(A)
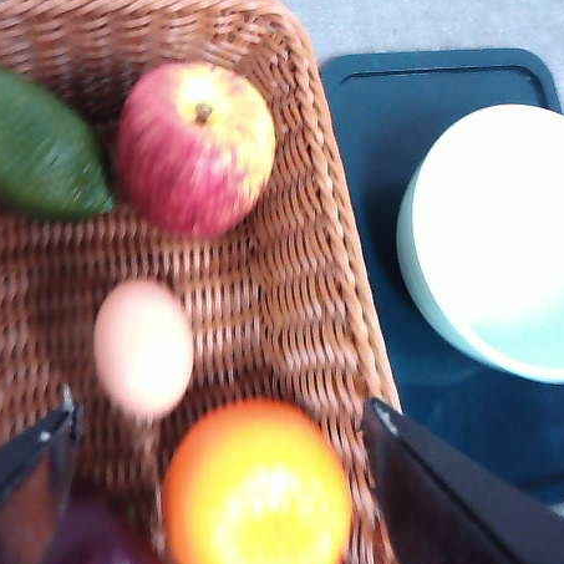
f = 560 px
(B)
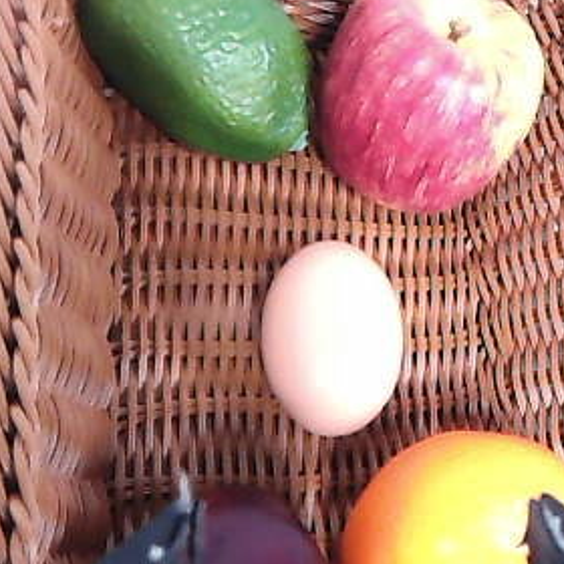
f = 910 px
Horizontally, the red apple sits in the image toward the right.
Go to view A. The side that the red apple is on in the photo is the left.
